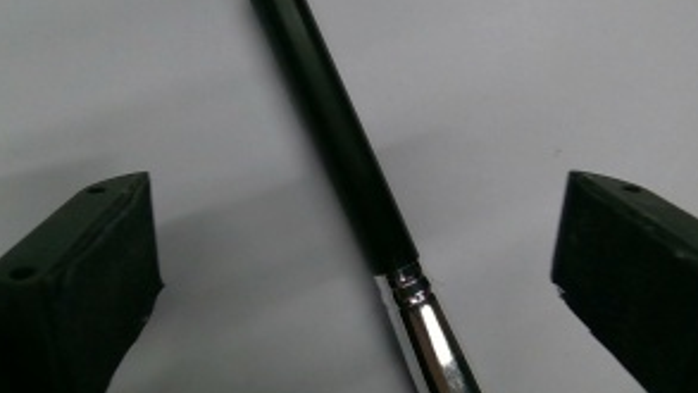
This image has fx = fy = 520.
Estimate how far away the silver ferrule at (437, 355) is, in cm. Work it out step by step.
True span ≈ 1.2 cm
Endpoints: (411, 368), (459, 345)
Span in the image = sqrt((459 - 411)^2 + (368 - 345)^2) = 53 px
Depth = focal length * true span / span in the image = 520 * 1.2 / 53 = 11.8 cm
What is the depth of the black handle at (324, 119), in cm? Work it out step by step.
True span ≈ 1.1 cm
Endpoints: (307, 127), (351, 108)
Span in the image = sqrt((351 - 307)^2 + (127 - 108)^2) = 48 px
Depth = focal length * true span / span in the image = 520 * 1.1 / 48 = 11.9 cm
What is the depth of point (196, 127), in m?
0.116
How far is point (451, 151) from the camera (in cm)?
13.4
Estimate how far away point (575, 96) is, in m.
0.147
